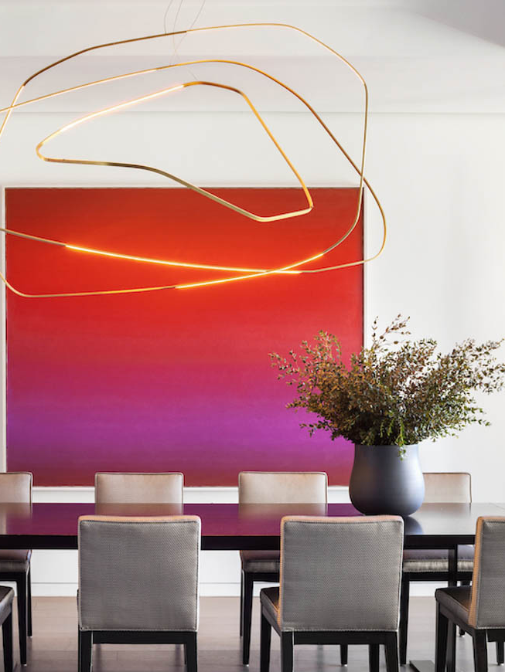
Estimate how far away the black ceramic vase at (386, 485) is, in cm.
333.6
